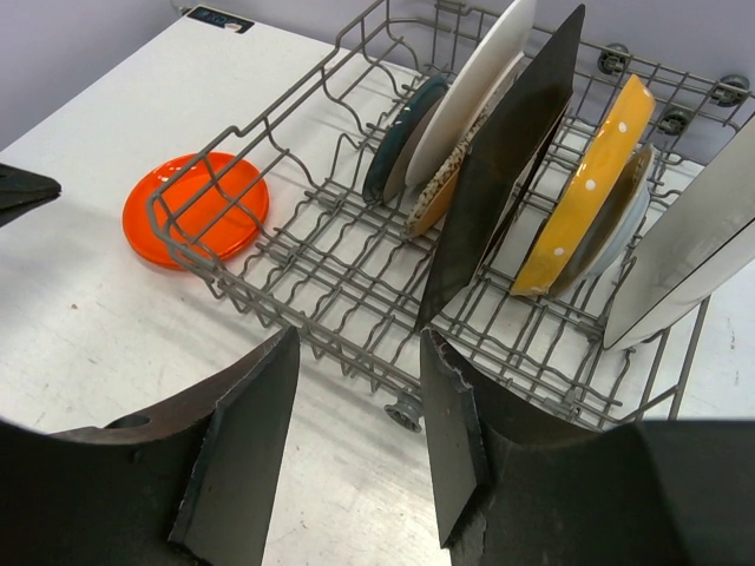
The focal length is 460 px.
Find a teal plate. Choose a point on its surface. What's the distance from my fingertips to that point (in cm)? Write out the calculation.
Where the fingertips would meet: pixel (358, 341), depth ≈ 14.9 cm
Teal plate: pixel (422, 100), depth ≈ 40.2 cm
Forward = object depth - fingertip depth = 40.2 - 14.9 = 25.3 cm
Right of the fingertips ≈ 4.6 cm
Down from the fingertips ≈ -18.1 cm
Straight-line distance = √(forward² + right² + down²) = √(25.3² + 4.6² + (-18.1)²) = 31.4 cm
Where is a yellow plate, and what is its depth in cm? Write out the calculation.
Position in the image: (602, 165)
Edge pixels: (529, 294), (645, 88)
Apparent size = √((645 - 529)² + (294 - 88)²) = 236 px
Real size ≈ 16.6 cm
Depth = focal length · real size / apparent size = 460 · 16.6 / 236 = 32.4 cm
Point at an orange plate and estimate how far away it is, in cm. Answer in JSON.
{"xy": [234, 229], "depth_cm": 48.1}
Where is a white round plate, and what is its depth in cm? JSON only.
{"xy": [501, 46], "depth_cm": 35.9}
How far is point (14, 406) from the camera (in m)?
0.399
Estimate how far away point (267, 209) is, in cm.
48.5
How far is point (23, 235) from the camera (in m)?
0.496
